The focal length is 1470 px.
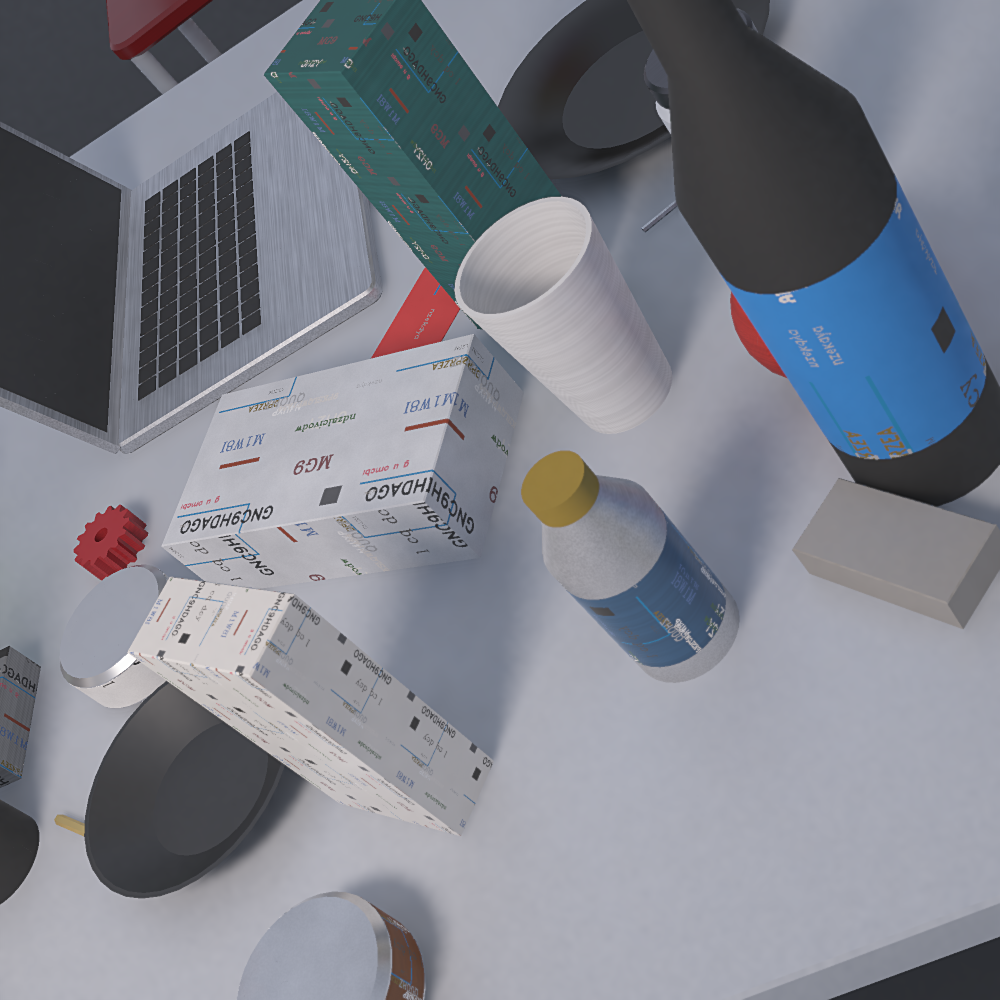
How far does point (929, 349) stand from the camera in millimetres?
590

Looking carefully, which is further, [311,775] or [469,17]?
[469,17]

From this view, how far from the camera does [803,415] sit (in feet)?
2.38

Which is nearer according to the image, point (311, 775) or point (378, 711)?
point (378, 711)

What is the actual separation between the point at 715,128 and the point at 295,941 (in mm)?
395

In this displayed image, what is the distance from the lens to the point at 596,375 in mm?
749

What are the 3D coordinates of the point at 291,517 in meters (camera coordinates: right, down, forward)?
(-0.114, 0.010, 0.807)

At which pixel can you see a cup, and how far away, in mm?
(570,321), 717 mm

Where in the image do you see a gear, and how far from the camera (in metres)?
(110, 542), 0.961 metres

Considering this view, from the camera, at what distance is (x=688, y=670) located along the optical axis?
0.66 metres

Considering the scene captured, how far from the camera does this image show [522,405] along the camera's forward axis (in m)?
0.84

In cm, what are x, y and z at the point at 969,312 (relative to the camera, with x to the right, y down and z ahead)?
(22.5, -9.0, 70.6)

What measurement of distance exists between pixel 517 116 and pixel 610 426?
309mm

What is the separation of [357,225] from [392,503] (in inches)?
13.21

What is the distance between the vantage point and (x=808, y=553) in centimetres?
64.7

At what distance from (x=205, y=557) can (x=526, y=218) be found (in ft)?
0.91

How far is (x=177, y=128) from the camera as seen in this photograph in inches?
52.32

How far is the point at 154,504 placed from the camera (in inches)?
39.12

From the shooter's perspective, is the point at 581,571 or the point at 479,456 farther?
the point at 479,456
